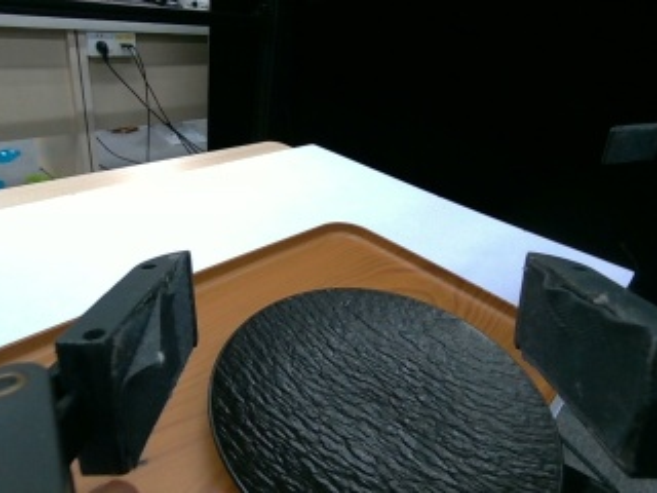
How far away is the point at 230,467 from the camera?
223 mm

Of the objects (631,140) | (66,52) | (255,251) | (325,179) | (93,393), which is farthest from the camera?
(66,52)

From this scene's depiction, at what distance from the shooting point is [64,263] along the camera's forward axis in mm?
377

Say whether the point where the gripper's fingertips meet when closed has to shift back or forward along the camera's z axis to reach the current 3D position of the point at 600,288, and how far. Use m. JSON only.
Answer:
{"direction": "back", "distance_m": 0.034}

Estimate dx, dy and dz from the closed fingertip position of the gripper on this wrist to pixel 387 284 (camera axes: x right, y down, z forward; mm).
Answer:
(48, 29, 314)

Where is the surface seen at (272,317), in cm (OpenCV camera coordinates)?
(-4.1, 5.2, 32.4)

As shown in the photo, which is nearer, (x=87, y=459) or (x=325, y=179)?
(x=87, y=459)

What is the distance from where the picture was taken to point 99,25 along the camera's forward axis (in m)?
1.301

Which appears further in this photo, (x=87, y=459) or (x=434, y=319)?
(x=434, y=319)

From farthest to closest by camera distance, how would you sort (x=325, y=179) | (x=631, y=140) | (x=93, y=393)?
(x=325, y=179) → (x=631, y=140) → (x=93, y=393)

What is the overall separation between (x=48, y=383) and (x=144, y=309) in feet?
0.061

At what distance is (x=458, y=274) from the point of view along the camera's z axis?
1.499 ft

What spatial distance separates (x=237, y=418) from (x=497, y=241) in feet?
1.326

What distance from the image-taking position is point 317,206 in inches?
21.72

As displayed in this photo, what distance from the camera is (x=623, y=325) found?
0.071 m

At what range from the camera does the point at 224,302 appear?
36.8cm

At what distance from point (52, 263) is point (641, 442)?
1.370 ft

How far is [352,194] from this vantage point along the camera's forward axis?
604 millimetres

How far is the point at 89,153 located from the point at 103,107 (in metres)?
0.163

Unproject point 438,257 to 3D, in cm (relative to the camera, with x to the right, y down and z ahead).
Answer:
(11.8, 1.2, 48.3)

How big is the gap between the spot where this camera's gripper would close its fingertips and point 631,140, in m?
0.277

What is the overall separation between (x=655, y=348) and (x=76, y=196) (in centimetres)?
53.6

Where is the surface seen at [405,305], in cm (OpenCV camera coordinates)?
(6.2, 4.7, 36.0)

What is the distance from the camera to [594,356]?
0.076m

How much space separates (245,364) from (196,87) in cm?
156.5

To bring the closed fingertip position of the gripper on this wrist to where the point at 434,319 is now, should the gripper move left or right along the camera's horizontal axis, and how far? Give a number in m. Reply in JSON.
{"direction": "right", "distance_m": 0.075}

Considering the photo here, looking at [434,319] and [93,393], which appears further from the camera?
[434,319]
